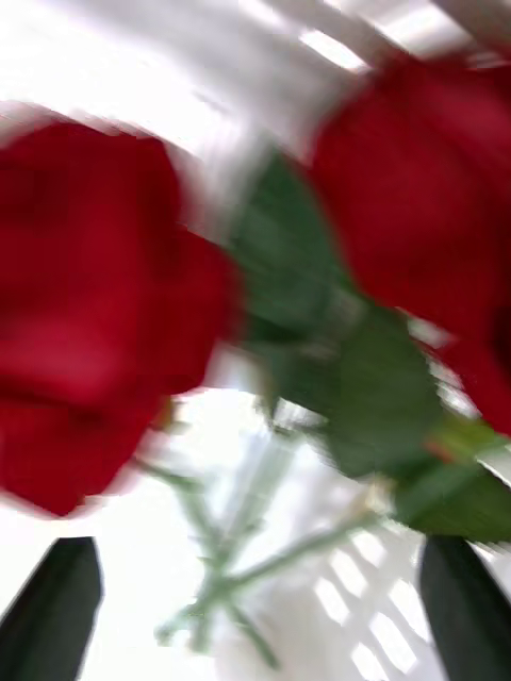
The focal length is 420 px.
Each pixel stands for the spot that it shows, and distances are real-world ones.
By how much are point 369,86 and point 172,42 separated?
60mm

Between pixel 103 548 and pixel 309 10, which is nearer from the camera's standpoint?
pixel 309 10

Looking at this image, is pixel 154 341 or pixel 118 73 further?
pixel 118 73

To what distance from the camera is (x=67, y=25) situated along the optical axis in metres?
0.11

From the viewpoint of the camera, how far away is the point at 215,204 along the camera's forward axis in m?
0.14

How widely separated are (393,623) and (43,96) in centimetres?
25.8

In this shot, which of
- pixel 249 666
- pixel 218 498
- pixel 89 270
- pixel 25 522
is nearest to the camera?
pixel 89 270

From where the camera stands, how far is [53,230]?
7.8 centimetres

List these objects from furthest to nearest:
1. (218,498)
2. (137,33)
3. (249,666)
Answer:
(249,666), (218,498), (137,33)

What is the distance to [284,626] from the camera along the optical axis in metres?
0.25

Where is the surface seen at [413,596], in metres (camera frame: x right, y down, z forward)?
(0.078, 0.121, 0.197)

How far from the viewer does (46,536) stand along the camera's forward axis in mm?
184

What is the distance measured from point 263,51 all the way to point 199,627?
286 mm

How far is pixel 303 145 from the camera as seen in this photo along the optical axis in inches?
5.56

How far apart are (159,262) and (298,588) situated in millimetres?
251

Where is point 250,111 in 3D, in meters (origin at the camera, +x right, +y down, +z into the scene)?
(0.000, -0.073, 0.132)

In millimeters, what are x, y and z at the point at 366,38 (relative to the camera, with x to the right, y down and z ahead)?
(35, -91, 125)

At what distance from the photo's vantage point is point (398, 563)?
0.672ft

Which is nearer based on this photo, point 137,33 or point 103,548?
point 137,33

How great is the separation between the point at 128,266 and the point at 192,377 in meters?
0.03

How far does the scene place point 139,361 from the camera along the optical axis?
89mm

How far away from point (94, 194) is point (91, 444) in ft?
0.17

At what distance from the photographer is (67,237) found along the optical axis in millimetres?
78
